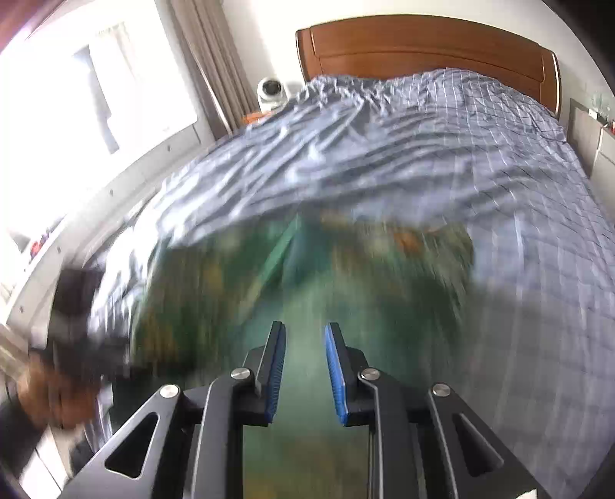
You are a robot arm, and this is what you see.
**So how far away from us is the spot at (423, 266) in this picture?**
Around 185 mm.

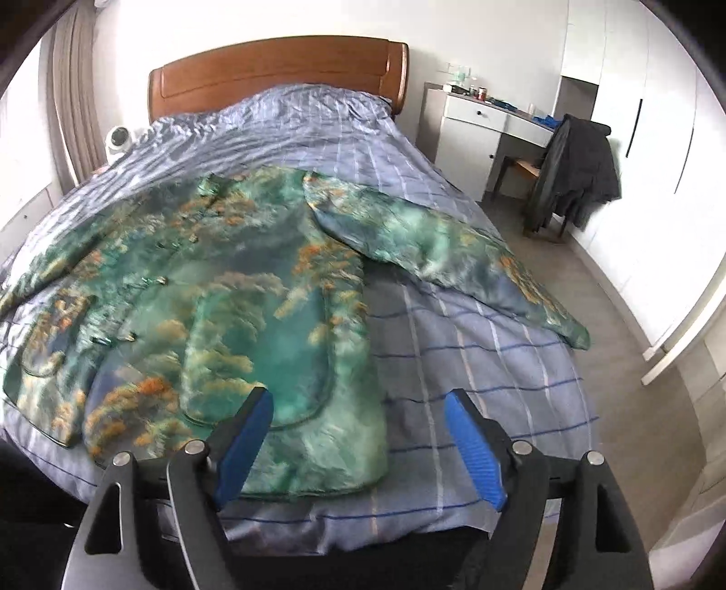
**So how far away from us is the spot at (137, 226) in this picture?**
Around 370 mm.

